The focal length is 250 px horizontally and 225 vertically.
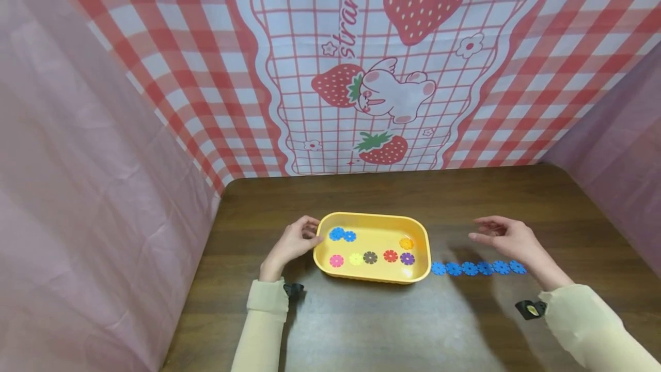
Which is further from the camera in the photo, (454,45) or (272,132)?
(272,132)

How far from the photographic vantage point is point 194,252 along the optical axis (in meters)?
0.587

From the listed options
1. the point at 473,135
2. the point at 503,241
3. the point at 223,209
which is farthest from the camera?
the point at 223,209

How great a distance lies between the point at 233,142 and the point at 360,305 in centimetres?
53.0

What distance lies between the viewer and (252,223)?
0.663m

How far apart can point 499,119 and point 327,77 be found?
0.438m

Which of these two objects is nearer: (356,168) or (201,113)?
(201,113)

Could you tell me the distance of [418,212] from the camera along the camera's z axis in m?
0.666

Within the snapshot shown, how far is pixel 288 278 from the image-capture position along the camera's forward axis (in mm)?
570

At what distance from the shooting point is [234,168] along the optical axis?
2.474ft

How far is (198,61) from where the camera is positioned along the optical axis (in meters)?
0.475

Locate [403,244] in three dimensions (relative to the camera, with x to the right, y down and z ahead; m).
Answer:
(0.190, 0.157, 0.602)

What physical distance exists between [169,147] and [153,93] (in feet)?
0.366

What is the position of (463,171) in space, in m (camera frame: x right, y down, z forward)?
(0.419, -0.047, 0.756)

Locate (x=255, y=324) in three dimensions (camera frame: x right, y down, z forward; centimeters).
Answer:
(-12.1, 26.9, 43.9)

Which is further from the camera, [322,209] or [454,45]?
[322,209]

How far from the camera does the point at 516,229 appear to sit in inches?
17.09

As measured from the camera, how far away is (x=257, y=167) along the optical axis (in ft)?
2.468

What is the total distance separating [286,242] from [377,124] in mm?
362

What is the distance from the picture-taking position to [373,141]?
0.646 meters

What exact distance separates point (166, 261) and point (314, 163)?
438 millimetres

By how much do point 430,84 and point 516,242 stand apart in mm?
356

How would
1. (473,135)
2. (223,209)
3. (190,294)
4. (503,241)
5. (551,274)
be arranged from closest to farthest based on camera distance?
1. (551,274)
2. (503,241)
3. (190,294)
4. (473,135)
5. (223,209)
